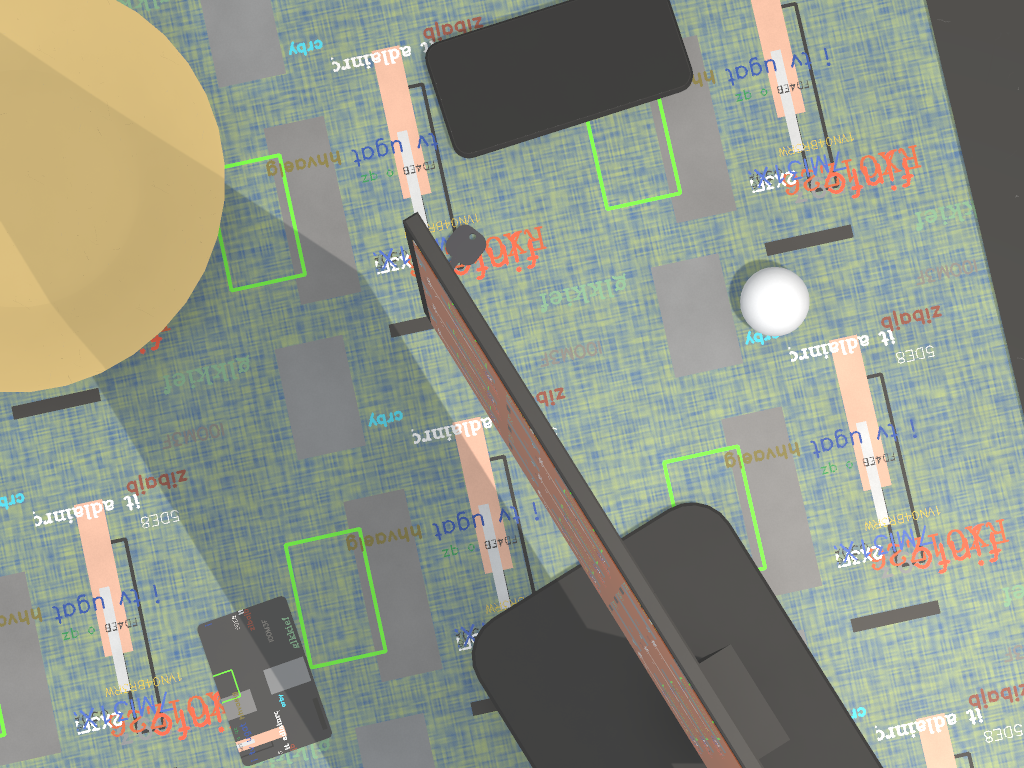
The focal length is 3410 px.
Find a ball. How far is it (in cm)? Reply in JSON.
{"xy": [774, 301], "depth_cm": 194.1}
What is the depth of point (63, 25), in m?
1.99
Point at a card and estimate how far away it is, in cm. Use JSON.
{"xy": [264, 681], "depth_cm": 195.8}
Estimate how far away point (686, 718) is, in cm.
174.2
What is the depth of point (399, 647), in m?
1.96
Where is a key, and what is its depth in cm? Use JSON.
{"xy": [465, 246], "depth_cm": 198.2}
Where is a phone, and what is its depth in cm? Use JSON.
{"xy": [555, 70], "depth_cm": 198.7}
